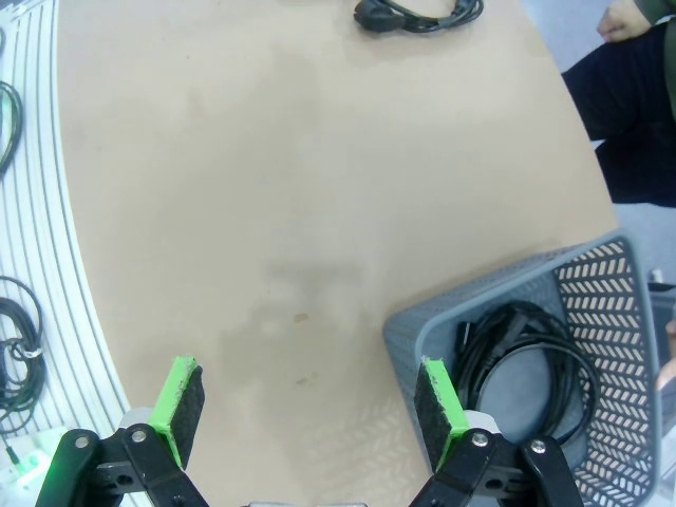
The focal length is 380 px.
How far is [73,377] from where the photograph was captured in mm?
444

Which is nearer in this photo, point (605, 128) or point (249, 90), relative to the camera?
point (249, 90)

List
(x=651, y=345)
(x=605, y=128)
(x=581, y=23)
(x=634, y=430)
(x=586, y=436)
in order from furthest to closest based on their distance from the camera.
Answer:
(x=581, y=23)
(x=605, y=128)
(x=586, y=436)
(x=634, y=430)
(x=651, y=345)

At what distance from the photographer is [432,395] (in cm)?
11.8

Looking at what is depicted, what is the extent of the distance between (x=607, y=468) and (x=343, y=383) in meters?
0.343

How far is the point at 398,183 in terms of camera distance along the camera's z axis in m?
0.362

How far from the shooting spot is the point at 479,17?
0.389 meters

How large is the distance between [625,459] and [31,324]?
79.7 centimetres

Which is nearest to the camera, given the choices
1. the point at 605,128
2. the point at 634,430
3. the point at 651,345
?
the point at 651,345

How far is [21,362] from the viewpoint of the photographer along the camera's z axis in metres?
0.423

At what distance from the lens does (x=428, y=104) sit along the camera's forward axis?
37.2 centimetres

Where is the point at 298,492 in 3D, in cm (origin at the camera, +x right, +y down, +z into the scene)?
(-3.9, 22.8, 33.4)

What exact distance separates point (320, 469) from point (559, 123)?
18.57 inches

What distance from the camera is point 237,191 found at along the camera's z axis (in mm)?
343

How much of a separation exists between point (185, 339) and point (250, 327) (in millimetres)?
63

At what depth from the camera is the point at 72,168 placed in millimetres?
323

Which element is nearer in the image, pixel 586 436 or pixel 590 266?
pixel 590 266

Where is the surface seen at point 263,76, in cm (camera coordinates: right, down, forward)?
(-7.5, -18.7, 35.2)

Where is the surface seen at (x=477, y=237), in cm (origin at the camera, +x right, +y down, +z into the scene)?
(14.1, -2.6, 37.0)

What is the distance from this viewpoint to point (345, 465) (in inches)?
13.43

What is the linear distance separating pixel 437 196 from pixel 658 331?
1.293 metres

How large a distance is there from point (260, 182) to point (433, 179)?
0.551ft

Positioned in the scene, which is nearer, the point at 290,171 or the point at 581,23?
the point at 290,171
